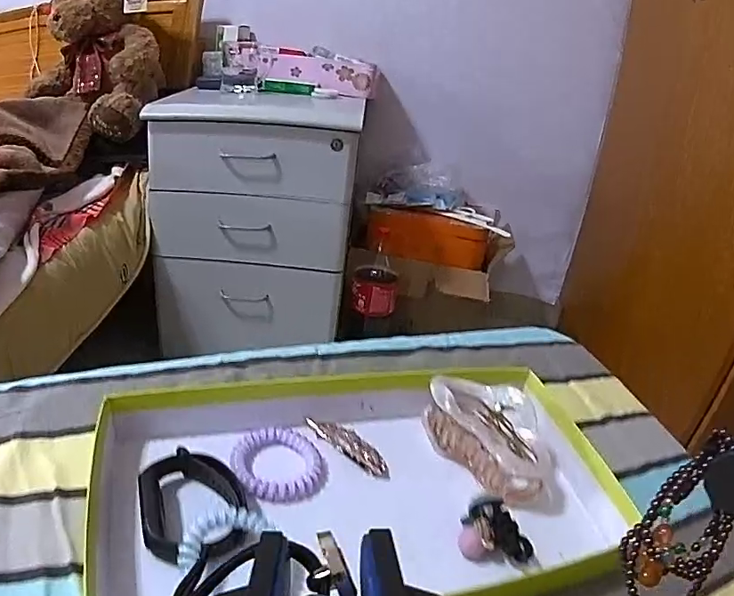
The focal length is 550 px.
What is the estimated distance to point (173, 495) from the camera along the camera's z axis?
262 millimetres

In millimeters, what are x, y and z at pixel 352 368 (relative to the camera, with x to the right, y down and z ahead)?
(-10, 50, 389)

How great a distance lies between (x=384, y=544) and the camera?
0.342 feet

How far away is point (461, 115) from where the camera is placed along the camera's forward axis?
136.0 cm

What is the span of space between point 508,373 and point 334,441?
0.428 feet

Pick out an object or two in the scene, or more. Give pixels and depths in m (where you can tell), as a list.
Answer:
- pink-and-black tie [490,536]
- pale blue spiral tie [213,530]
- gold clip [349,449]: 0.310 m
- yellow-green tray [544,583]: 0.229 m
- black band [153,509]
- lilac spiral tie [279,462]

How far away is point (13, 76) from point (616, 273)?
165.6 centimetres

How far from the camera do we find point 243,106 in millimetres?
948

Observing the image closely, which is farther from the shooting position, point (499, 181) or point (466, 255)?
point (499, 181)

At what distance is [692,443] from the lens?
2.537 ft

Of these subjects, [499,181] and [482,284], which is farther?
[499,181]

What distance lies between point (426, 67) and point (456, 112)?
0.463ft

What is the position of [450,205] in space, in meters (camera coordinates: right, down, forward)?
(0.210, -0.238, 1.362)

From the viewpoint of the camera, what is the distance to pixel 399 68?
131.7 cm

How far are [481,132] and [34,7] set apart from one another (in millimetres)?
1265

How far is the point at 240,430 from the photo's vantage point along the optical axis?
0.314 meters

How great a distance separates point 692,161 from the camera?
33.64 inches

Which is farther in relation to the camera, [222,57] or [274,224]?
[222,57]
